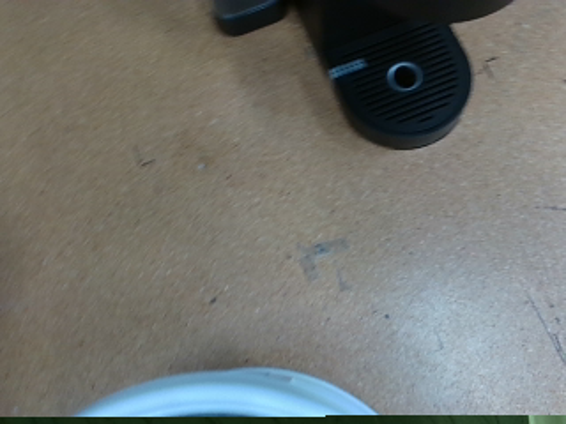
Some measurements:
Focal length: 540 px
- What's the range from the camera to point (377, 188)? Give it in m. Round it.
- 0.49 m, roughly.
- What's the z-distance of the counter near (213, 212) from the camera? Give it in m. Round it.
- Around 0.49 m.
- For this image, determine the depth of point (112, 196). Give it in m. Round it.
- Somewhere near 0.51 m.
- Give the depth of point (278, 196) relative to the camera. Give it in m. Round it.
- Approximately 0.49 m.
